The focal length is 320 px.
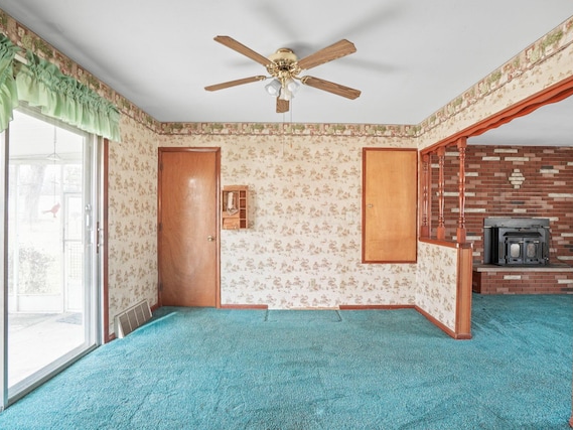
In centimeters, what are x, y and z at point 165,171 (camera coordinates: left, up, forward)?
(153, 55, 408)

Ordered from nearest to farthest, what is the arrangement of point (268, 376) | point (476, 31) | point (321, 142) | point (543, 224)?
point (476, 31) < point (268, 376) < point (321, 142) < point (543, 224)

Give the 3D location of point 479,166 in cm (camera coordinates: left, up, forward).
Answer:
(-296, 74, 480)

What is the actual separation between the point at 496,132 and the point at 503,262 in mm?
1948

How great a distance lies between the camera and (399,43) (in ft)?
7.06

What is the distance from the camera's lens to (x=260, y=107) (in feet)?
11.2

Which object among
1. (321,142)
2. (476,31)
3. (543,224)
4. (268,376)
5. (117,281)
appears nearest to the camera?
(476,31)

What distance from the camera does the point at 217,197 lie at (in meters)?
4.05

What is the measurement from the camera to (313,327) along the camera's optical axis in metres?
3.37

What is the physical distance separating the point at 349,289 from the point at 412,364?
153 cm

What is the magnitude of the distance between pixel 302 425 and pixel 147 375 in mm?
1280

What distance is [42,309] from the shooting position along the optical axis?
251cm

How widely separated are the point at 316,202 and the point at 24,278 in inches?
114

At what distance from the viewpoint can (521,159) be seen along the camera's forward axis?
4830 millimetres

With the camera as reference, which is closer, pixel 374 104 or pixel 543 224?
pixel 374 104

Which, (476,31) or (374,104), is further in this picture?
(374,104)

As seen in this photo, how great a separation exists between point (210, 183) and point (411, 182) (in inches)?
101

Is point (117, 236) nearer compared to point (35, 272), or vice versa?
point (35, 272)

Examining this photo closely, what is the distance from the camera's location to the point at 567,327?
10.7 feet

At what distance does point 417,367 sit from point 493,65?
2439 millimetres

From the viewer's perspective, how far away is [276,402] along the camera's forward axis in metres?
2.06

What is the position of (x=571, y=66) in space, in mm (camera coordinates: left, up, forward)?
(-1682, 873, 1841)

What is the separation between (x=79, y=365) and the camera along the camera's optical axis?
8.47ft
